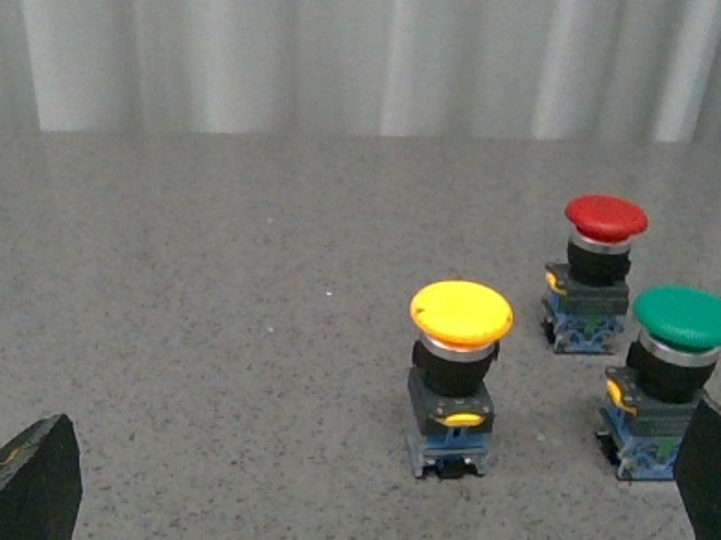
Suppose the green-capped button @ (683, 317) moved straight down the image without any sideways drift. Would it end up in the left half of the frame?
Answer:
no
Which arrow key, right or left, moves a cursor on this image from the yellow cap @ (454, 312) toward the red-capped button @ (605, 220)?
Answer:
right
Suppose the green-capped button @ (683, 317) stays put and the yellow cap @ (454, 312) gets nudged toward it. Seen from the camera, does the yellow cap @ (454, 312) slide left or right?
Answer:
right
